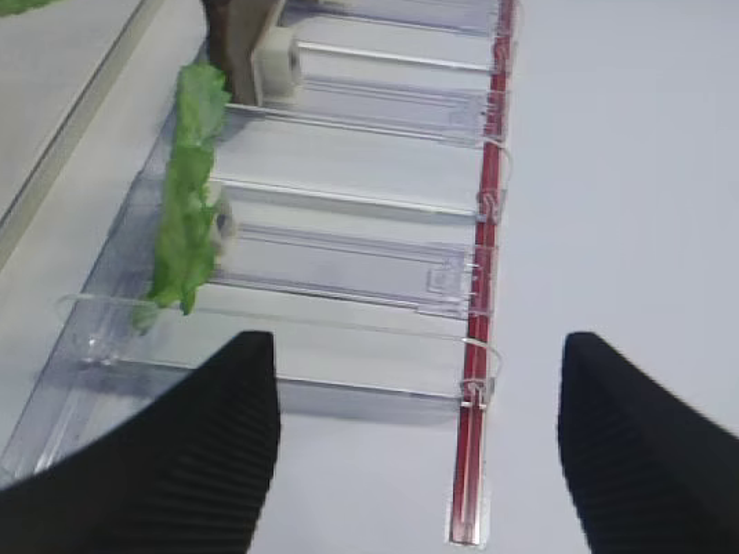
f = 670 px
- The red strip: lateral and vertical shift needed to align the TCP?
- In its own frame, the gripper should go toward the red strip by 2 centimetres right and 12 centimetres down.
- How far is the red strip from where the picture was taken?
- Seen from the camera, the red strip lies at a depth of 29 centimetres.
